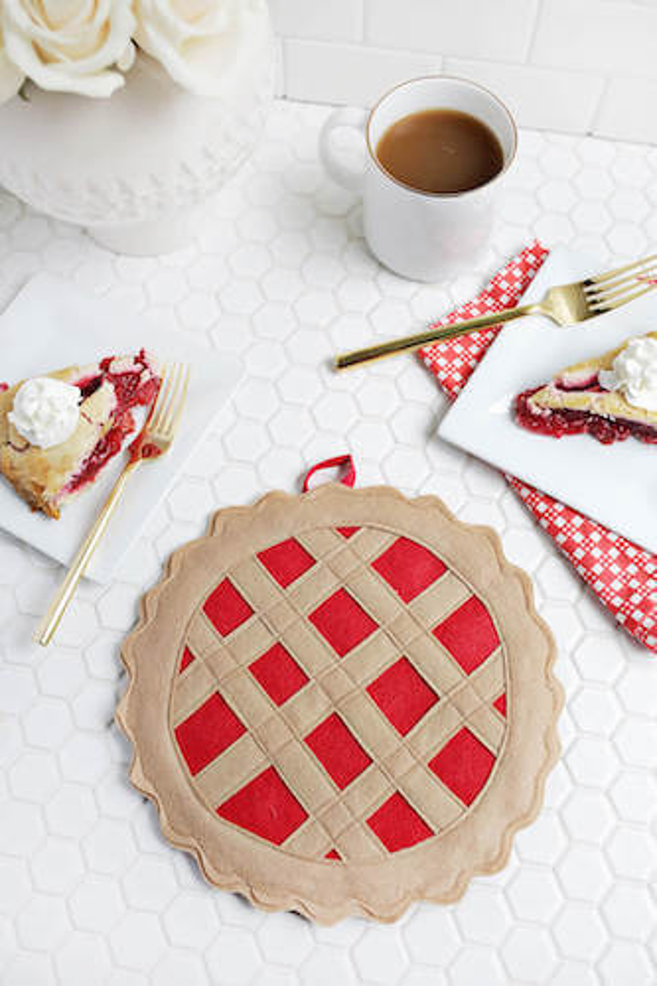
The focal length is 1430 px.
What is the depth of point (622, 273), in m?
0.818
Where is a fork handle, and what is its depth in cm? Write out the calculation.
Position in the image: (429, 338)
Edges: (336, 363), (539, 306)
Size in pixels = √((539 − 336)² + (363 − 306)²) = 211 px
Actual size ≈ 11.9 cm
Distance from the camera = focal length × actual size ÷ size in pixels = 1430 × 11.9 ÷ 211 = 80.6 cm
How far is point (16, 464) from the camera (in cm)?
77.0
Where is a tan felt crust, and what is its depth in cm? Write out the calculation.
Position in the image: (283, 864)
Edges: (145, 596), (527, 821)
Size in pixels = √((527 − 145)² + (821 − 596)²) = 443 px
Actual size ≈ 22.9 cm
Distance from the camera = focal length × actual size ÷ size in pixels = 1430 × 22.9 ÷ 443 = 73.9 cm
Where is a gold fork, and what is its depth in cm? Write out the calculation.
Position in the image: (139, 454)
Edges: (38, 641), (186, 367)
Size in pixels = √((186 − 38)² + (641 − 367)²) = 311 px
Actual size ≈ 17.3 cm
Distance from the camera = focal length × actual size ÷ size in pixels = 1430 × 17.3 ÷ 311 = 79.5 cm
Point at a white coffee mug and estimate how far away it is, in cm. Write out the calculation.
Position in the image: (411, 210)
Edges: (415, 79), (425, 279)
Size in pixels = √((425 − 415)² + (279 − 79)²) = 200 px
Actual size ≈ 11.1 cm
Distance from the camera = focal length × actual size ÷ size in pixels = 1430 × 11.1 ÷ 200 = 79.4 cm
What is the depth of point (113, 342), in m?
0.815
